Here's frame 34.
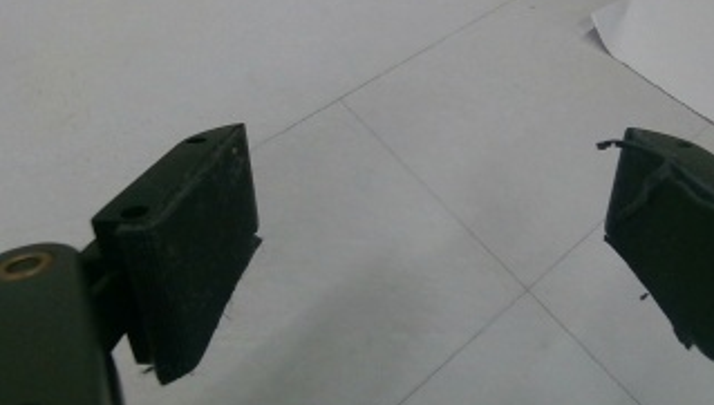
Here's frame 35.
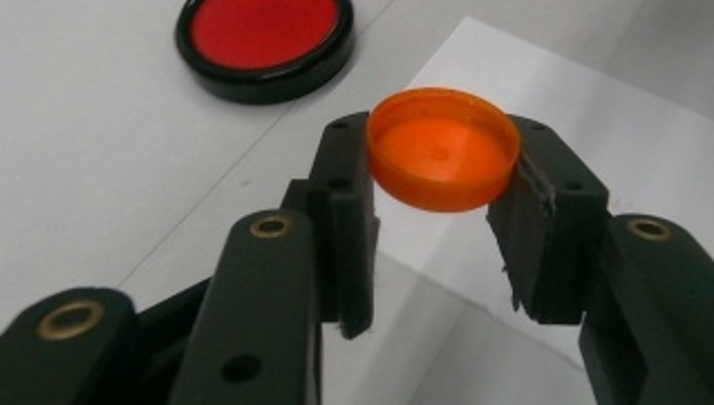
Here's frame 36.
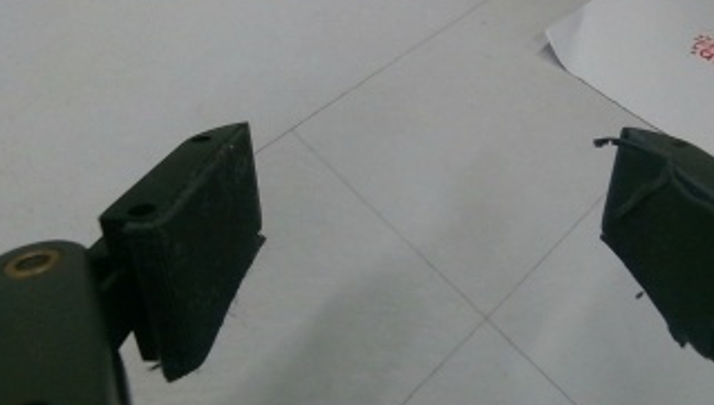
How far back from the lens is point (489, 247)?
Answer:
14.9 cm
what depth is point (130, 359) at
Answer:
13.5 cm
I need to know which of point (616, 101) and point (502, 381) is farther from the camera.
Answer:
point (616, 101)
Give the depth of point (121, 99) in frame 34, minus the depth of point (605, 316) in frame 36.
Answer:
4.4 cm
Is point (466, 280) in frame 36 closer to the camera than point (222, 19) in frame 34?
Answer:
yes
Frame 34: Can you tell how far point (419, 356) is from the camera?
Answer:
13.0 cm
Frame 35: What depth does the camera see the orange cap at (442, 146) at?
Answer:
7.6 cm
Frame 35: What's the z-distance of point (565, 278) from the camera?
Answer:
6.6 cm
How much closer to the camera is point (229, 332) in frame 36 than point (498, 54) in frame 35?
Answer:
4.8 cm
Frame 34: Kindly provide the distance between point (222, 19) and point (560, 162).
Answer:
14.2 cm
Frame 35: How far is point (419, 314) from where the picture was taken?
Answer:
13.9 cm
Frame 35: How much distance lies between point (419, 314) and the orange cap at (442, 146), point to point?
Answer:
7.6 cm
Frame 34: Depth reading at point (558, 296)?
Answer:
13.6 cm
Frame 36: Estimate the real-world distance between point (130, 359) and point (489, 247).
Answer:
10.6 cm
